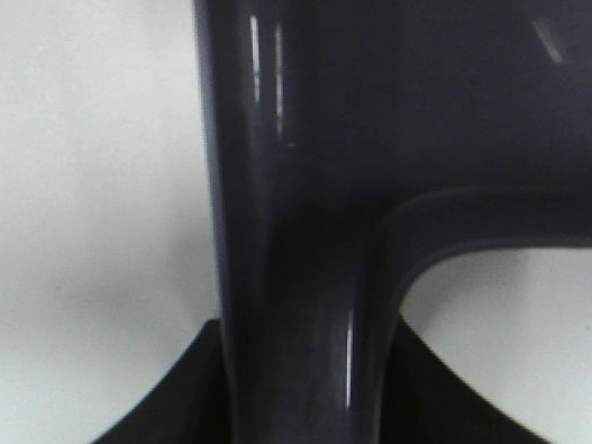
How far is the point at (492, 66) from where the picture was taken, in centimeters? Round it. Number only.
11
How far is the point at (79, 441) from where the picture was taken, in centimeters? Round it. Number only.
13
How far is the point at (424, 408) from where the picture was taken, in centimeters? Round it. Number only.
9
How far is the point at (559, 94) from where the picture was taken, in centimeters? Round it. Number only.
11
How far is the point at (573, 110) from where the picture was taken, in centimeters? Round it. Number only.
11
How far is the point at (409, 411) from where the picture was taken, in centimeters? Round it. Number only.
9
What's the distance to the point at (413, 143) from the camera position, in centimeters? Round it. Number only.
11
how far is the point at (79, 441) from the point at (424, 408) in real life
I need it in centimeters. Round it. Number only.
9
